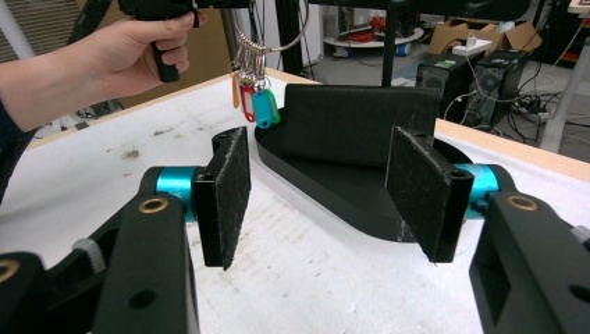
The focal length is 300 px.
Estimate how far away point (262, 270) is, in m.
0.269
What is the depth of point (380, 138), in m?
0.357
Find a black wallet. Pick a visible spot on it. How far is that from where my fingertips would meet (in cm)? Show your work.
Where the fingertips would meet: pixel (318, 184), depth ≈ 11.2 cm
Black wallet: pixel (341, 118), depth ≈ 37.2 cm
Forward = object depth − fingertip depth = 37.2 − 11.2 = 26.0 cm
Right of the fingertips ≈ 4.8 cm
Down from the fingertips ≈ -6.5 cm
Distance = √(forward² + right² + down²) = √(26.0² + 4.8² + (-6.5)²) = 27.2 cm
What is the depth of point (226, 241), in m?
0.089
